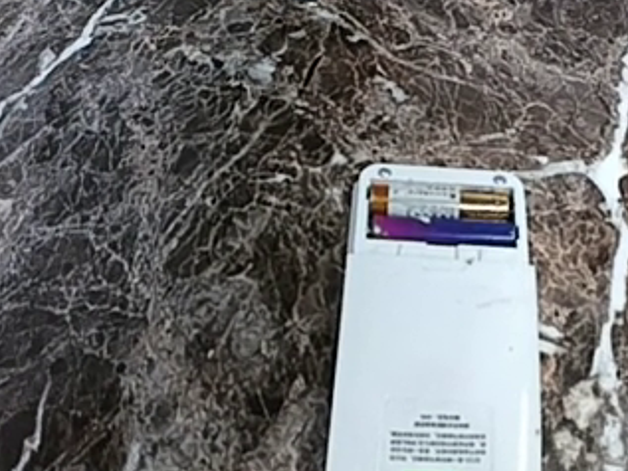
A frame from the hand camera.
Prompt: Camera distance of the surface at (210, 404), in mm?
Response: approx. 189 mm

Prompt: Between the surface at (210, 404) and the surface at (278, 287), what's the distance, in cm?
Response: approx. 4.1 cm

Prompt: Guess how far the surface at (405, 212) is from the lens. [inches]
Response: approx. 7.9 in

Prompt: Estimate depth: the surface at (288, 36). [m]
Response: approx. 0.263 m

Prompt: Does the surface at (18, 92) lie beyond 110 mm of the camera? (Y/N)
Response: Y

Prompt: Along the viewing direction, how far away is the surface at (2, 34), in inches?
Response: approx. 11.0 in

